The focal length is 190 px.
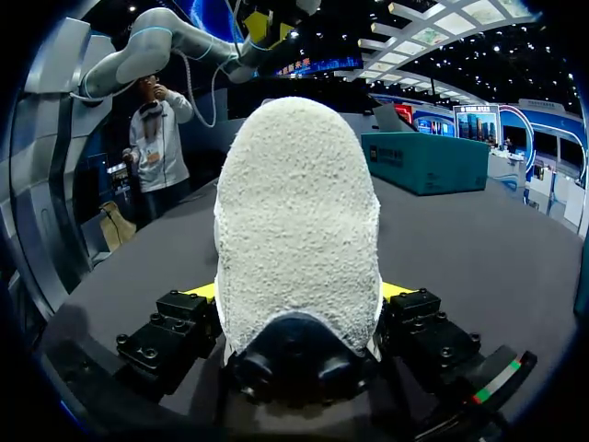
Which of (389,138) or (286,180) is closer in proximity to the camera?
(286,180)

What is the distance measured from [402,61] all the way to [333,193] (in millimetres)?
6422

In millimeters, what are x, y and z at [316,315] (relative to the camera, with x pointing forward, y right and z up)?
(61, 6, -36)

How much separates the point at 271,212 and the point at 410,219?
27.6cm

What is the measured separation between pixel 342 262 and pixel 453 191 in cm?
49.1

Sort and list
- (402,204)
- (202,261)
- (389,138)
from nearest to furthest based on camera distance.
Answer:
(202,261), (402,204), (389,138)

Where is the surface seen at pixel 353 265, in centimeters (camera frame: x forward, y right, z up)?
(6.7, 2.0, -1.9)

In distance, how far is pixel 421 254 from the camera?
0.608 ft

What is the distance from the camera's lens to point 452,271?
14.7cm

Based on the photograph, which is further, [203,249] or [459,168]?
[459,168]

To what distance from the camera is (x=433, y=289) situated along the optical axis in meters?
0.13

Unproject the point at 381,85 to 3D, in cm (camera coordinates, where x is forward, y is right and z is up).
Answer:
(431.4, 234.7, 359.6)

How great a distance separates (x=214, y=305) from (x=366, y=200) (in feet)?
0.28

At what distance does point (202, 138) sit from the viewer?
2.28 metres

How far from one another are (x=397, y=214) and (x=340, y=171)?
0.27 m

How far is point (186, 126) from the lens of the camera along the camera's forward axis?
220.3cm

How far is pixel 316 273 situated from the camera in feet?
0.21

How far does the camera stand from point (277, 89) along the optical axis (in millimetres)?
2287

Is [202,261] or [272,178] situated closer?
[272,178]

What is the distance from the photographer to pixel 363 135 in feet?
2.09

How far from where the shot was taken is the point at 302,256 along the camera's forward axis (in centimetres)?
6.5

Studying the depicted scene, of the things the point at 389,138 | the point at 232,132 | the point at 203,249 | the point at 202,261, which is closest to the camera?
the point at 202,261

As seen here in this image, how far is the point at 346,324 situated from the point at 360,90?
2998 mm
